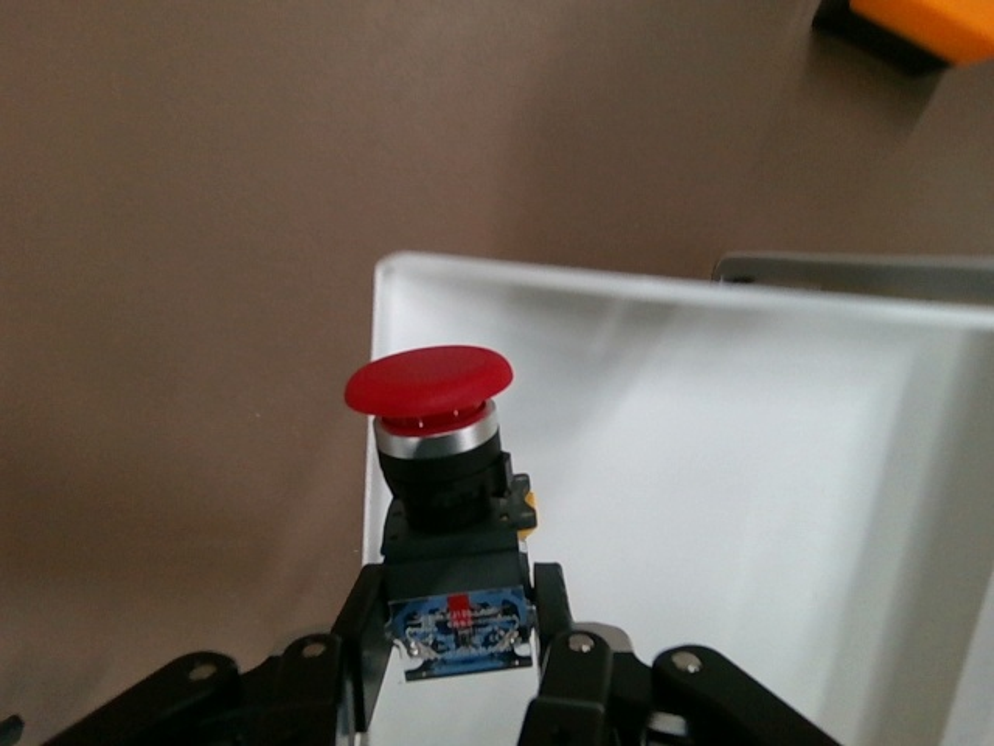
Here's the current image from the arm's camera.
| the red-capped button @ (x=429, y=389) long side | 4 cm |
